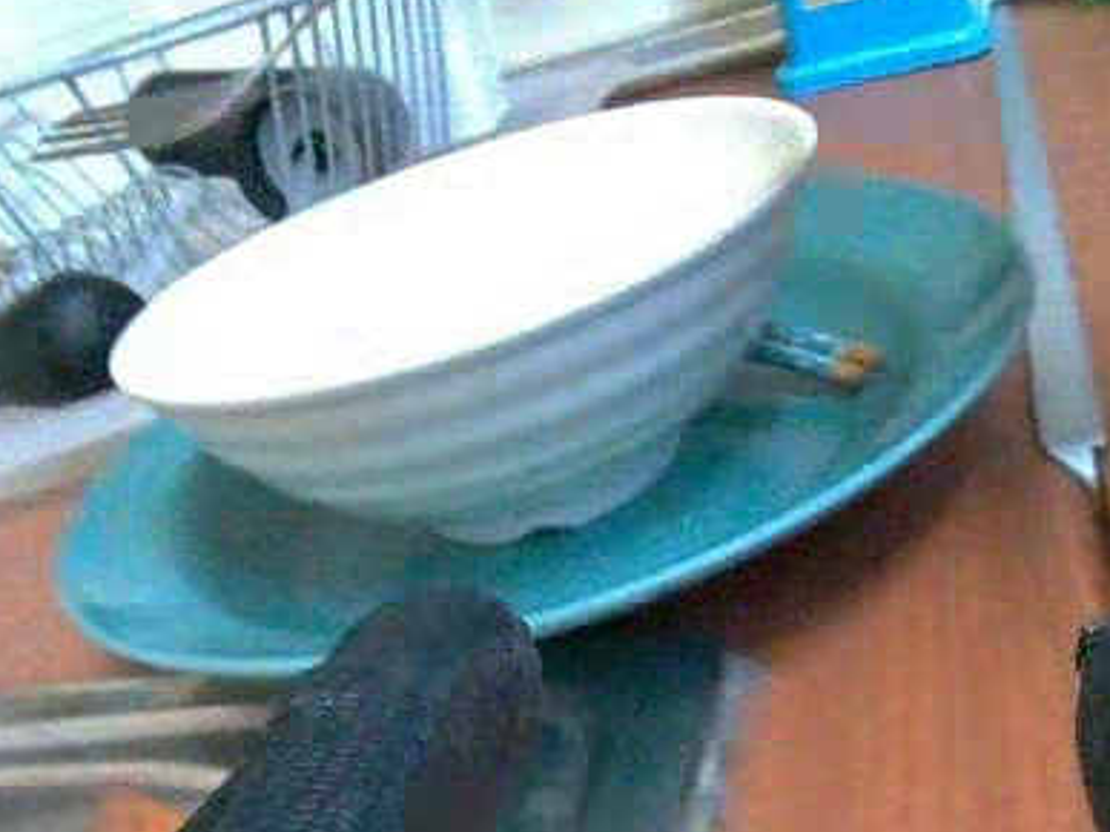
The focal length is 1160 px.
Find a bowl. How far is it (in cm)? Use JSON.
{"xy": [471, 348], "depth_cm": 19.1}
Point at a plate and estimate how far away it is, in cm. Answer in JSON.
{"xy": [193, 569], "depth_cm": 26.4}
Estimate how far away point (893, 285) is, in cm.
29.5
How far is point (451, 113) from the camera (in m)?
0.599
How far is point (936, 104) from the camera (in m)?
0.518
